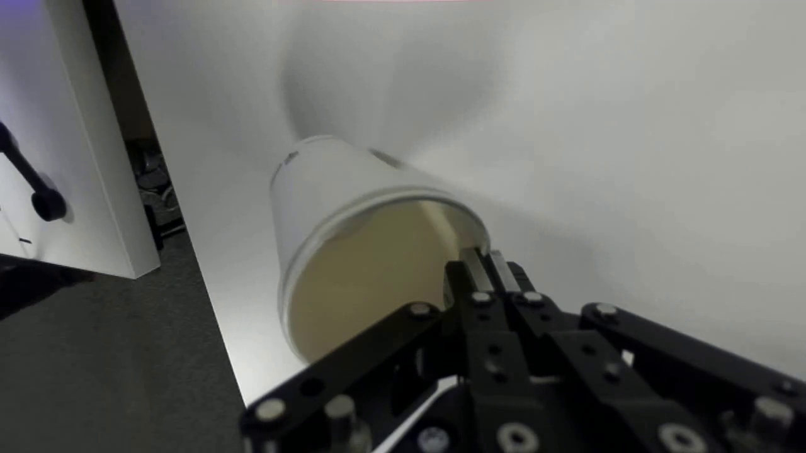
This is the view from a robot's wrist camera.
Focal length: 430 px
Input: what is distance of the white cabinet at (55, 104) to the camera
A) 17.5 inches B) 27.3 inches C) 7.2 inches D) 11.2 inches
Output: D
